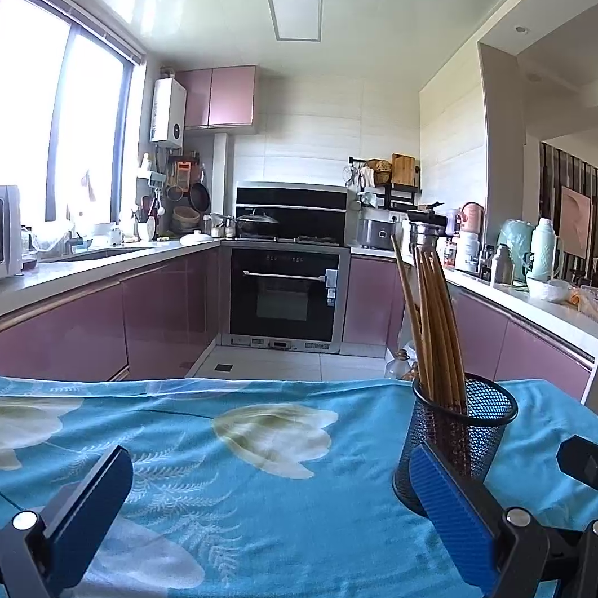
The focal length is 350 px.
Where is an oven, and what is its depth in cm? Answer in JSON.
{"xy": [287, 290], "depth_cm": 242.8}
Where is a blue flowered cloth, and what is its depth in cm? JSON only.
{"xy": [261, 565], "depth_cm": 19.8}
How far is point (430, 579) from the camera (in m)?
0.179
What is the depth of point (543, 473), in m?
0.265
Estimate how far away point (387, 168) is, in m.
2.481
